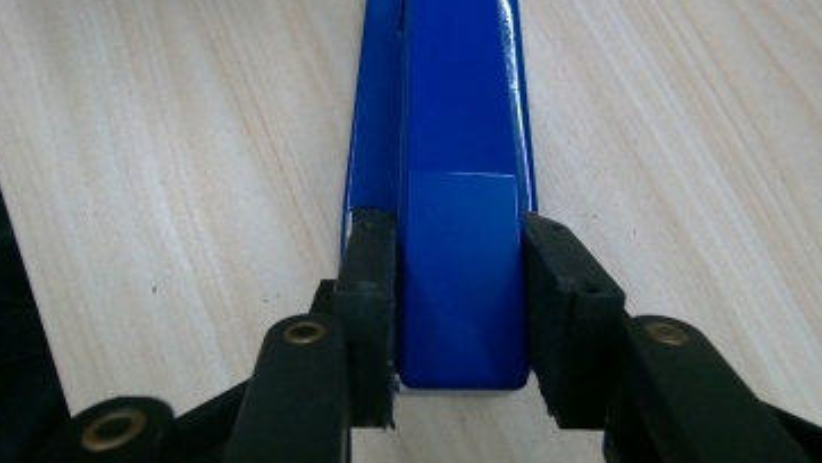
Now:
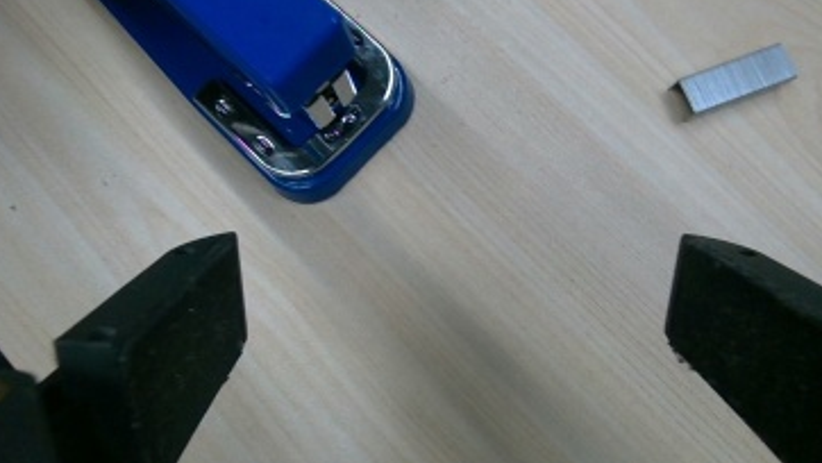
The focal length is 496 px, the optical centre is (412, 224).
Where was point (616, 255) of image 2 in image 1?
out of view
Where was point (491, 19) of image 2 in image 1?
[732, 274]
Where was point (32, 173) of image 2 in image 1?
[190, 262]
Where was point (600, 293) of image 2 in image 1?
out of view
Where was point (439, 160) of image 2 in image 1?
hidden
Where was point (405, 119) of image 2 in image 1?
hidden
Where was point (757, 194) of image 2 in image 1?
out of view
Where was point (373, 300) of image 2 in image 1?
out of view
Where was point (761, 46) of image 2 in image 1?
out of view
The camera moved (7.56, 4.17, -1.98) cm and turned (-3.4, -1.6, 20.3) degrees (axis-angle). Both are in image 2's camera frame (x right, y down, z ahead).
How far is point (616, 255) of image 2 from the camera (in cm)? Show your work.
Match in image 1: out of view, so can't triangulate
Depth ≈ 15.8 cm
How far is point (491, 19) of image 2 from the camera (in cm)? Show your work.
Match in image 1: (732, 274)
Lens distortion: small
Without the rotation = (732, 274) rotated by (3.4, 1.6, -20.3) degrees = (745, 127)
Shift in x = 745 - 491 = 254 px
Pixels from centre = 745 - 412 = 333 px
Depth = (focal length · move right - pixels from centre · move ahead) / shift = (496 · 7.56 - 333 · (-1.98)) / 254 = (3749.76 - (-659.34)) / 254 = 4409.1 / 254 = 17.4 cm
